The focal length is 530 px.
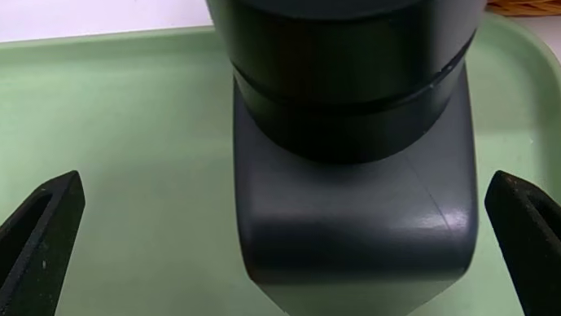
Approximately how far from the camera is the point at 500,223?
124mm

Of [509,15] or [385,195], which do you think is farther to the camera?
[509,15]

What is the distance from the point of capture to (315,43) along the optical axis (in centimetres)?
5.4

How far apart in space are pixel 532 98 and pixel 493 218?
86 mm

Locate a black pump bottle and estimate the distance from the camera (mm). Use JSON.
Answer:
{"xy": [354, 183], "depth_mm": 77}

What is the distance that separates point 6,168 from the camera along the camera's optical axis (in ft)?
0.691

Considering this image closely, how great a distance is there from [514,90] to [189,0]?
139mm

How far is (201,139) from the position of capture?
209 millimetres

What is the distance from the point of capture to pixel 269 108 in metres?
0.070

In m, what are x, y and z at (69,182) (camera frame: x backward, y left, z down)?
(-0.116, 0.047, 0.006)

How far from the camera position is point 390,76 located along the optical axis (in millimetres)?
59

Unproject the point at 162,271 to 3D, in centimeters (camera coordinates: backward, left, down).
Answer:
(-18.7, 4.3, 4.1)

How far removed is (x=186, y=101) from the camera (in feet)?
0.711

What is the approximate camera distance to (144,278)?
186mm

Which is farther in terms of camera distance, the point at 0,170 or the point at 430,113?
the point at 0,170

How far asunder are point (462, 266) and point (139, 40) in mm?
179

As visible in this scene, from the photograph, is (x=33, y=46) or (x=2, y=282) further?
(x=33, y=46)
